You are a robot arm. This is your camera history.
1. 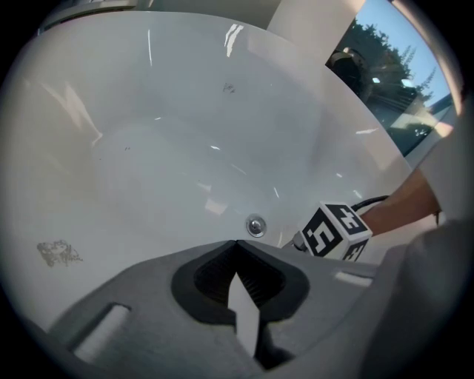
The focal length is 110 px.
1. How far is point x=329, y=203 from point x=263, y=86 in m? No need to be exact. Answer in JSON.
{"answer_m": 0.32}
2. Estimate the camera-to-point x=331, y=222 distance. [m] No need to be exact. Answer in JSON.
{"answer_m": 0.11}
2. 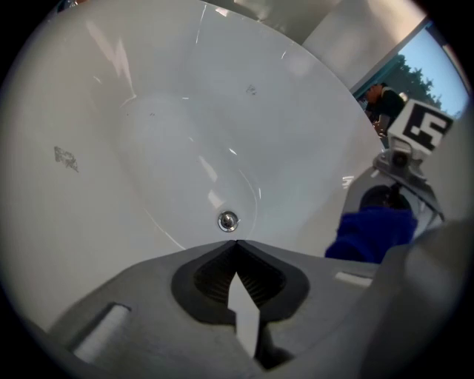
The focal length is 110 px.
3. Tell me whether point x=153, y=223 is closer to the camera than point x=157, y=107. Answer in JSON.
{"answer": true}
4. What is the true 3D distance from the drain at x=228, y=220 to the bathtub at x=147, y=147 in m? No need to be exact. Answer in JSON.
{"answer_m": 0.39}
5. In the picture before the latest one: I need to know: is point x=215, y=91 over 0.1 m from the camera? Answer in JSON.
{"answer": true}
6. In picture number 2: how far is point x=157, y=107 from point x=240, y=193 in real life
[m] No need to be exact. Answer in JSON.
{"answer_m": 0.50}
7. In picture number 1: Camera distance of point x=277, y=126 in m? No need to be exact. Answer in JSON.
{"answer_m": 0.28}
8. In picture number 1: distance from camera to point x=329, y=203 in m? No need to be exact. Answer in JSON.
{"answer_m": 0.13}
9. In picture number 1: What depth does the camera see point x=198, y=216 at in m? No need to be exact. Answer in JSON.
{"answer_m": 0.30}
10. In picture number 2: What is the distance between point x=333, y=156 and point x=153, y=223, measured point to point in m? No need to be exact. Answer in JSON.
{"answer_m": 0.60}
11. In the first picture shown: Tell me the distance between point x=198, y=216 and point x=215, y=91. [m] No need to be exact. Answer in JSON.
{"answer_m": 0.36}
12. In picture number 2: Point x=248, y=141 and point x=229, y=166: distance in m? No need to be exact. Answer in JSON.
{"answer_m": 0.11}
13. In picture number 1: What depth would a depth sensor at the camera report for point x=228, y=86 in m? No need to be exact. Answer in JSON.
{"answer_m": 0.24}
